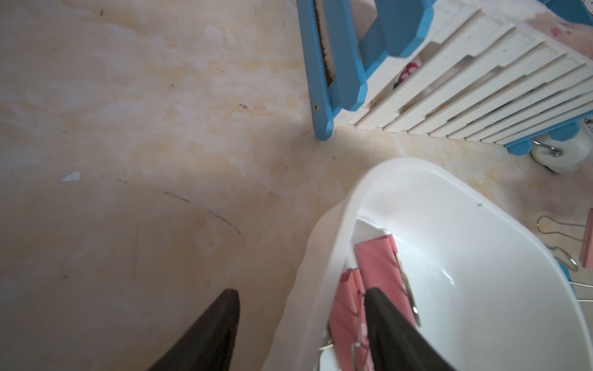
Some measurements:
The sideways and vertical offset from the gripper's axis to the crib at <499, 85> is 15.0 cm right and 7.9 cm up.
